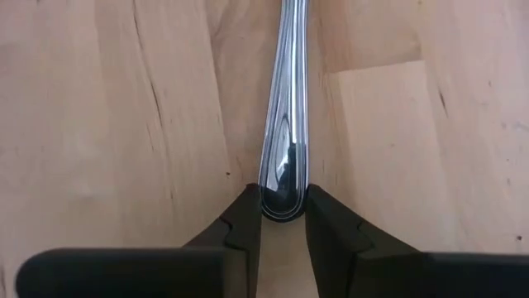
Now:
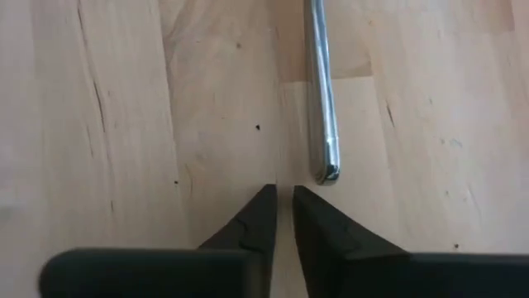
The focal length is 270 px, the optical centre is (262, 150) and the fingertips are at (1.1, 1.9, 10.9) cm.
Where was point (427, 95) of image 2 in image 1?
[486, 77]
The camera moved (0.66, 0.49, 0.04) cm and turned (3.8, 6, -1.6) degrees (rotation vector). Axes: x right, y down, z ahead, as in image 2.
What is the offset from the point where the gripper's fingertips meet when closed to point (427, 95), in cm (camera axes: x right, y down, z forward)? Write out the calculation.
Same point in image 1: (486, 77)
Lens distortion: small
Without the rotation = (486, 77) rotated by (-3.8, -6, 1.6) degrees = (441, 106)
Parallax in x = 441 - 427 = 14 px
Pixels from centre = 441 - 262 = 179 px
Depth = (focal length * move right - pixels from centre * move ahead) / parallax = (270 * 0.66 - 179 * 0.04) / 14 = (178.2 - 7.16) / 14 = 171.04 / 14 = 12.2 cm
Right of the camera = (x - centre x) * depth / focal length = (427 - 262) * 12.2 / 270 = 7.5 cm
Down from the camera = (y - centre y) * depth / focal length = (95 - 150) * 12.2 / 270 = -2.5 cm
Offset = (right, down, depth) - fingertips = (7.5, -2.5, 12.2) - (1.1, 1.9, 10.9) = (6.4, -4.4, 1.3) cm
Between the fingers? no
